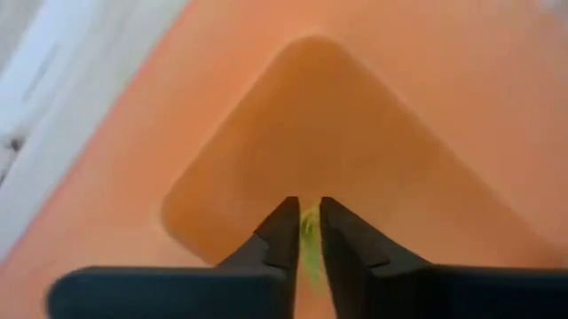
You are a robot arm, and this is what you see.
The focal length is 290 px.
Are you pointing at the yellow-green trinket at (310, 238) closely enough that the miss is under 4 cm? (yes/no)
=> yes
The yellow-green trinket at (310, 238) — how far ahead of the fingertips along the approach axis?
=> Close to 1.1 cm.
